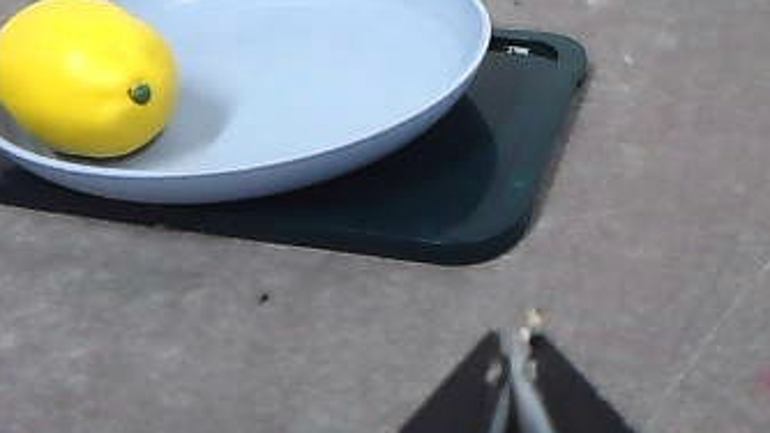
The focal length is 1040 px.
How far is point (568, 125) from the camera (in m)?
0.422
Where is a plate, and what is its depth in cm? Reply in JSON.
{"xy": [323, 58], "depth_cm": 45.1}
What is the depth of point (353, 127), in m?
0.404
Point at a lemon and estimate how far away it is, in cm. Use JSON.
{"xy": [84, 74], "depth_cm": 35.3}
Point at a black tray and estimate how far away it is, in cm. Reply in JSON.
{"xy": [446, 201], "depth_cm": 36.6}
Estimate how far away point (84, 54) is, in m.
0.356
